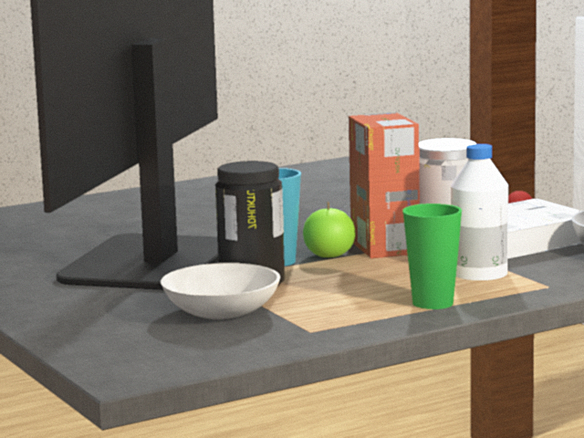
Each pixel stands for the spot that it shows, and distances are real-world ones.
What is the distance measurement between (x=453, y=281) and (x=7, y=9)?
123.85 inches

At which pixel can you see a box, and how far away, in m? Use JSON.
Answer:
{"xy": [382, 181], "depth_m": 1.984}

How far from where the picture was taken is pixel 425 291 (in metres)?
1.783

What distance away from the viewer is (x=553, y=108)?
14.840ft

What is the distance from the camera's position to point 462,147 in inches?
83.88

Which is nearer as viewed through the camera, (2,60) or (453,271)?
(453,271)

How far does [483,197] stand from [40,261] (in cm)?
57.3

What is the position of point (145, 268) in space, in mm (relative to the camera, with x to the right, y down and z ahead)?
(-178, 61, 1952)

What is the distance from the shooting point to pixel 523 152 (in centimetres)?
360.6

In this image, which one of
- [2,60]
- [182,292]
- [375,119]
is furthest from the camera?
[2,60]

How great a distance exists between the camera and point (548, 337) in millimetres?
4524

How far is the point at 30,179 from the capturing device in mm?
4805

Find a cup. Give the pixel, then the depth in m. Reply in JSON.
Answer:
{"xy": [432, 253], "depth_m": 1.766}

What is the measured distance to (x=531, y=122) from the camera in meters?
3.601

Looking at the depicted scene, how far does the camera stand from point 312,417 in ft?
12.995

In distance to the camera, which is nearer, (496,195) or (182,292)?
(182,292)

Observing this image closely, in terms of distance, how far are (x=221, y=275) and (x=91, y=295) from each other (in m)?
0.158

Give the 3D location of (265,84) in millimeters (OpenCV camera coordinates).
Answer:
(-78, -389, 4630)

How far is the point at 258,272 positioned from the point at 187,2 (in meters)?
0.447
